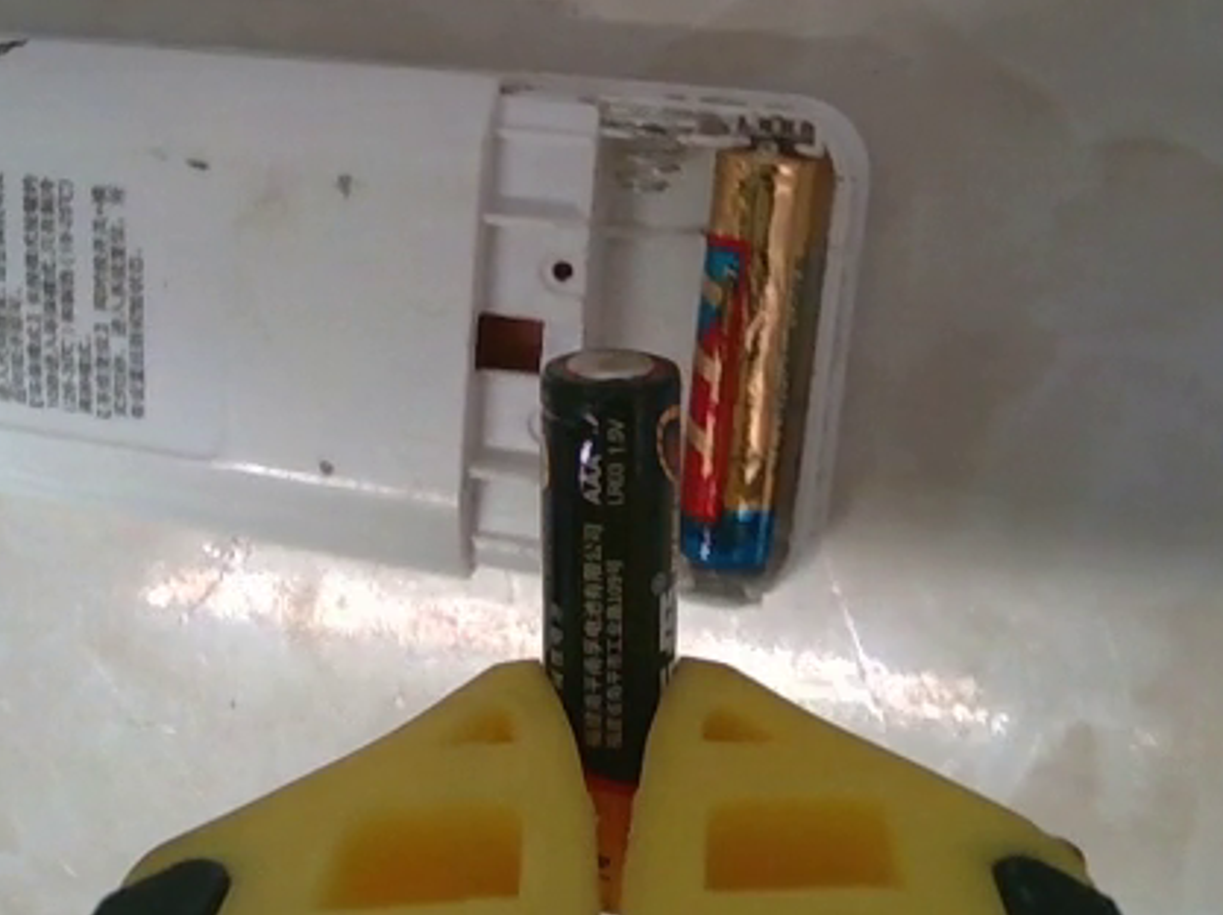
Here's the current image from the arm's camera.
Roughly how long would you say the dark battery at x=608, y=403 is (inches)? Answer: 1.5 in
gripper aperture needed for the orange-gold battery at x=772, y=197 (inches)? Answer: 0.5 in
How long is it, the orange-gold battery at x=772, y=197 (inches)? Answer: 1.7 in
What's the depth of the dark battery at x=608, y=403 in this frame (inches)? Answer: 3.2 in
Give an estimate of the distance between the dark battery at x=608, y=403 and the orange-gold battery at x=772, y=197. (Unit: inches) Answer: 1.5 in
